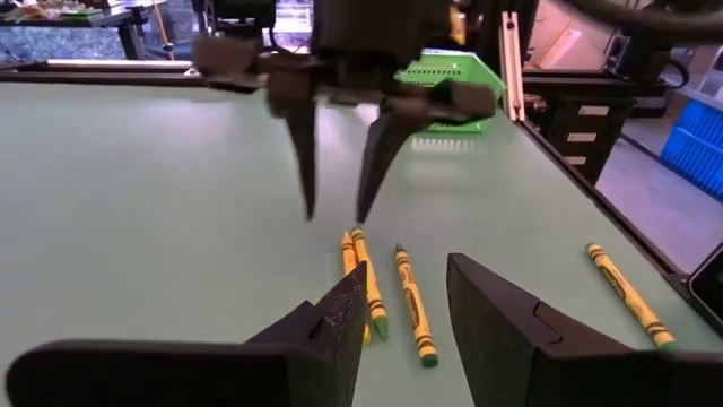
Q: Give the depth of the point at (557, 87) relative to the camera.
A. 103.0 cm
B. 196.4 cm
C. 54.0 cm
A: C
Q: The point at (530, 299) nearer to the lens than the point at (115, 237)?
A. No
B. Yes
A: B
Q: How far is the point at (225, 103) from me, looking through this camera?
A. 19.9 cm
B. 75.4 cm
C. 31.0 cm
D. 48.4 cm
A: D
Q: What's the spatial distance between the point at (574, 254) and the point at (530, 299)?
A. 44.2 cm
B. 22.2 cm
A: B
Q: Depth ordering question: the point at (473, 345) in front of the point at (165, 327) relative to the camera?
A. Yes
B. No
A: A
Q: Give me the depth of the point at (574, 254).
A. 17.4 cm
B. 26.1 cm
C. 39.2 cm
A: B
